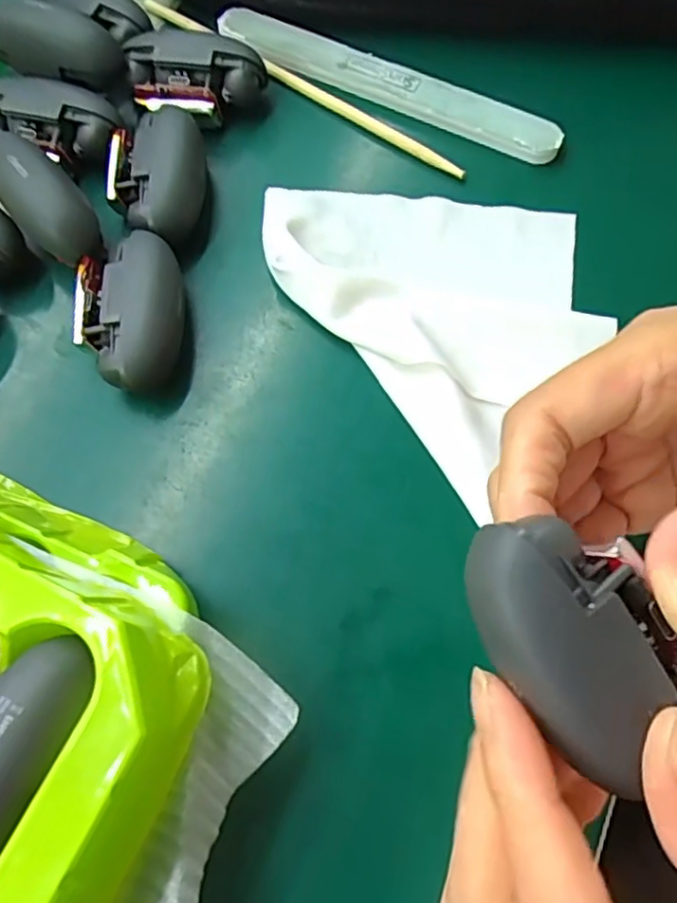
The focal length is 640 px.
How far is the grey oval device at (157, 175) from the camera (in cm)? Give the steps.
Edge pixels: (170, 106), (170, 245)
True size: about 5.9 cm
Apparent size = 245 - 106 = 139 px
Depth = focal length * true size / apparent size = 640 * 5.9 / 139 = 27.2 cm
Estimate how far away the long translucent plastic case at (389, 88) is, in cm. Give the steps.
Edge pixels: (216, 20), (561, 149)
True size: about 17.0 cm
Apparent size = sqrt((561 - 216)^2 + (149 - 20)^2) = 368 px
Depth = focal length * true size / apparent size = 640 * 17.0 / 368 = 29.6 cm
